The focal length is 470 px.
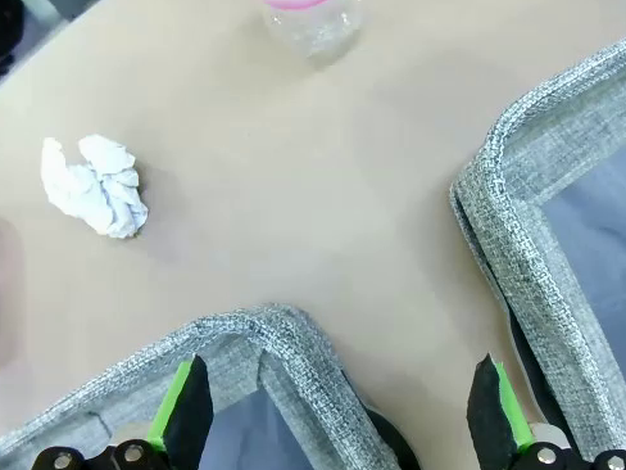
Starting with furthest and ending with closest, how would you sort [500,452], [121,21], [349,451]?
[121,21], [349,451], [500,452]

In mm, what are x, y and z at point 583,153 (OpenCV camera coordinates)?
(145, -45, 220)

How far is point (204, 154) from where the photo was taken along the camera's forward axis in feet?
0.857

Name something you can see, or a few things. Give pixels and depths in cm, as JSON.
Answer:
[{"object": "white paper ball", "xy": [98, 185], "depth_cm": 23.7}]

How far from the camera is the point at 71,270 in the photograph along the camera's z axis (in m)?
0.266

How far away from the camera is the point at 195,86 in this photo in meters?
0.269

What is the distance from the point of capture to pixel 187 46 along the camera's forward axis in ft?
0.901

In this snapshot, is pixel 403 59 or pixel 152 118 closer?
pixel 403 59

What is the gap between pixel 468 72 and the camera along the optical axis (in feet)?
0.798

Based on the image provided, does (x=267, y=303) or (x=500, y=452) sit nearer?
(x=500, y=452)

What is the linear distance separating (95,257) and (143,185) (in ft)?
0.174

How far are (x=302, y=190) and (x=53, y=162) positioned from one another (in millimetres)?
139

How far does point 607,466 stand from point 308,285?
0.176 m

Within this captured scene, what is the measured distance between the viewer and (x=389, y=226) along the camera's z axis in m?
0.238

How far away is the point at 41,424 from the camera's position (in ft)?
0.534

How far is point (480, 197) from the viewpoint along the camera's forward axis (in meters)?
0.167

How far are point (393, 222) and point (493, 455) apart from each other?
14.8 cm

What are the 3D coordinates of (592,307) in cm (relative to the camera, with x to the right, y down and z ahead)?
(14.4, 3.6, 20.8)
